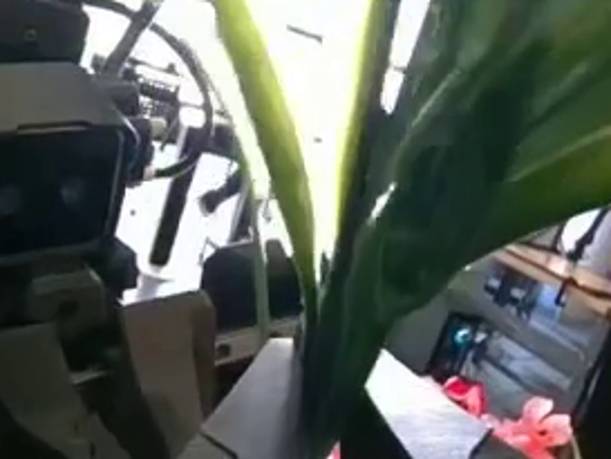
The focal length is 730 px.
Along the camera's viewing axis, pixel (544, 182) is 9.0 cm out.
The distance between the lens and pixel (354, 339) is 9.7 cm.
In this image, the depth of pixel (101, 200) is roughly 19.9 cm.
From the lens, pixel (428, 265) is about 9.4 cm away.
Measured from the camera, pixel (477, 142) is 8.9 cm away.
